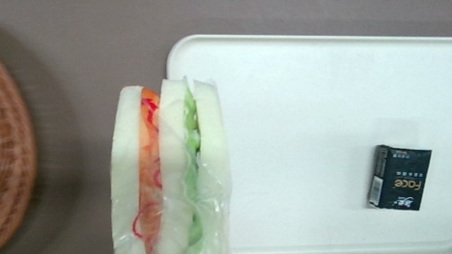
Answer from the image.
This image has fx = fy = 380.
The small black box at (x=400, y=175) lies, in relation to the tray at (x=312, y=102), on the right side of it in the image.
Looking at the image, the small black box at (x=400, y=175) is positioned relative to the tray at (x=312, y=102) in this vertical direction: down.
